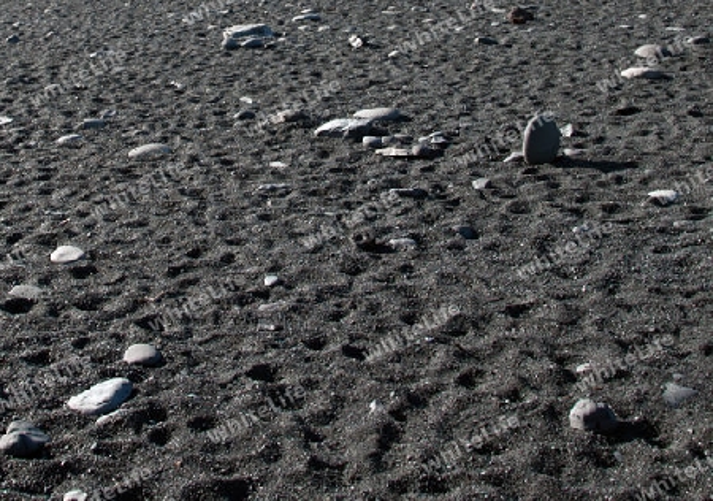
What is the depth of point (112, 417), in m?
3.475
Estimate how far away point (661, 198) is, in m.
5.211
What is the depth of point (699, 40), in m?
8.641
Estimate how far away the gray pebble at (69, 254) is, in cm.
487.5
